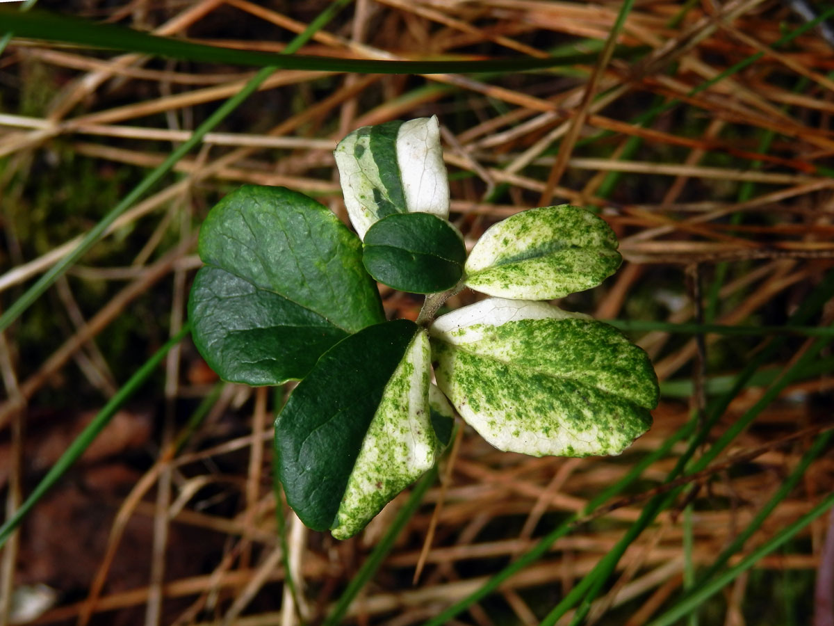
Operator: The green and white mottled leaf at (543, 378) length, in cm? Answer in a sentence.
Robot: I'd guess 2.1 cm.
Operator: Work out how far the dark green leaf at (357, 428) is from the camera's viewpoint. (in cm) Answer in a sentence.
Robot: It's about 8.0 cm away.
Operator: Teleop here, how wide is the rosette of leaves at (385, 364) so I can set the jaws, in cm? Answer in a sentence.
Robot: My estimate is 4.5 cm.
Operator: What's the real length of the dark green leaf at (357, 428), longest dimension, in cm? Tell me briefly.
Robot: Somewhere around 2.1 cm.
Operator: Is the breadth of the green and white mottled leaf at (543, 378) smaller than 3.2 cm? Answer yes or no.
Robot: yes
